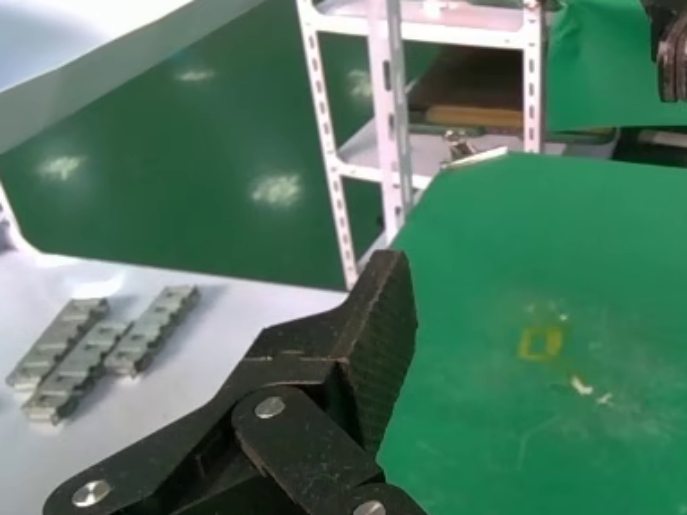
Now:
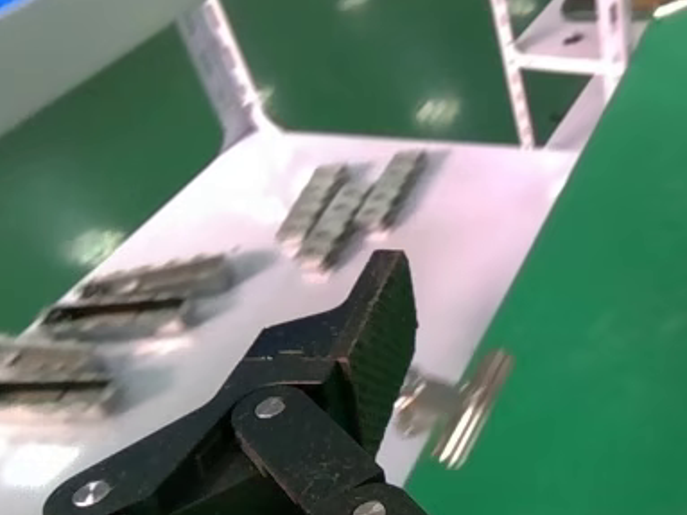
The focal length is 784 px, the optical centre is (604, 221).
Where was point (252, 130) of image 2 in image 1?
[4, 249]
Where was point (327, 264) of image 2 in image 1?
[60, 415]
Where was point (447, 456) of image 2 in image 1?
out of view
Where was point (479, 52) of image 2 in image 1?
[310, 148]
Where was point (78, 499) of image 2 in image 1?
on the gripper
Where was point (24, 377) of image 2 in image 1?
out of view
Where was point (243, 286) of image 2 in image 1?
out of view
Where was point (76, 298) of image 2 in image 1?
out of view
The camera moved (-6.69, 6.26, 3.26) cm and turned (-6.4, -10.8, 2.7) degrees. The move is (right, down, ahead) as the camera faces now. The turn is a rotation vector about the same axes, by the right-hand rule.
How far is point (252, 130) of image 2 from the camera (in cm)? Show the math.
In image 1: (4, 249)
Lens distortion: too large to triangulate
Depth by eye ≈ 88.1 cm
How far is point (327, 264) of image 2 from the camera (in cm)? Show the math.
In image 1: (60, 415)
Lens distortion: too large to triangulate
Depth by eye ≈ 69.2 cm
